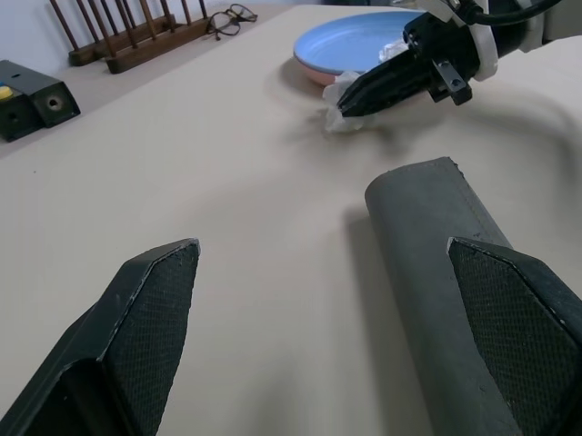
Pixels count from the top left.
Input: How much further from the lens than the point at column 345, row 162 is the point at column 289, row 76 in millimetres? Reply in plain English.
Output: Looks like 146 mm.
Input: The point at column 172, row 287 closer than 63 mm to the lens? True or false?
Output: false
Input: Can you tell me which is farther away, the point at column 328, row 210 or the point at column 131, row 92? Reply in plain English.
Output: The more distant is the point at column 131, row 92.
Input: How far into the scene is the point at column 381, row 235, counting from the camera in millimetres? Reply in plain English.
Output: The point at column 381, row 235 sits about 193 mm away.
Input: Could you work out the distance between the point at column 405, row 346 and the point at column 381, row 235 in millimetres? Reply in plain English.
Output: Roughly 58 mm in a straight line.
Input: What's the camera depth reading for the point at column 405, row 346 in millimetres? Reply in plain English.
Output: Close to 165 mm.
Input: Estimate, in the real 3D scene, the distance from the point at column 328, row 210 to the point at column 345, row 162. Answer in millimetres. Reply in plain English.
Output: Best guess: 59 mm.
Input: Say how far the point at column 131, row 92 is from the point at column 172, row 287. Answer in millimetres. Reply in plain English.
Output: Around 439 mm, point to point.
